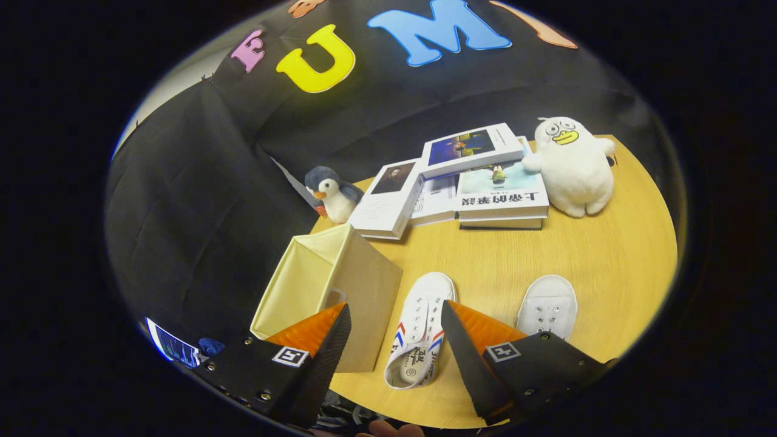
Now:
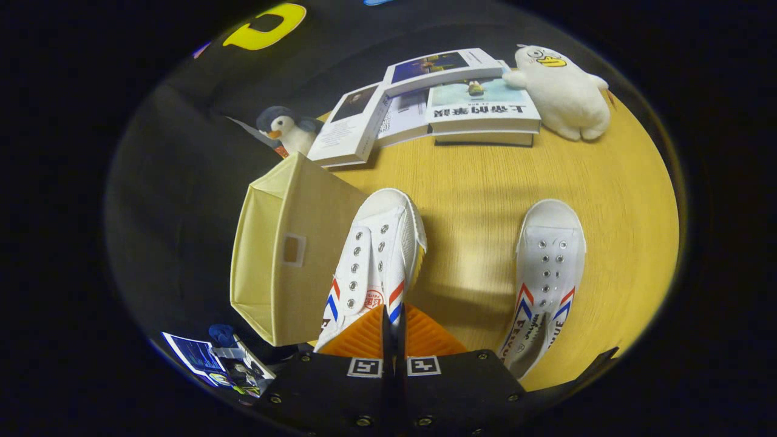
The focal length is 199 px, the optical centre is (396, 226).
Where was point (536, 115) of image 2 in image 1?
[546, 201]
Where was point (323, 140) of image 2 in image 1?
[363, 211]
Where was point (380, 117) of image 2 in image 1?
[415, 197]
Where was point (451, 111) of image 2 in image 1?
[476, 200]
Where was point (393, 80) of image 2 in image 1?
[429, 161]
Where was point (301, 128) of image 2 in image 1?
[344, 194]
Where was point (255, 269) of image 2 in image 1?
[281, 310]
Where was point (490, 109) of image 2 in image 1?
[508, 198]
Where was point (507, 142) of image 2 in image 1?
[520, 226]
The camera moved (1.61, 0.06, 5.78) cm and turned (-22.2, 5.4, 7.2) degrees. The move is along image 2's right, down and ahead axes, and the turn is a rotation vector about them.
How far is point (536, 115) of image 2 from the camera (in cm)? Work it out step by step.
Same point in image 1: (546, 201)
Lens distortion: too large to triangulate
Depth by eye ≈ 17.2 cm
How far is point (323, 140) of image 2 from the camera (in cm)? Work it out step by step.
Same point in image 1: (363, 211)
Lens distortion: too large to triangulate
Depth by eye ≈ 38.4 cm
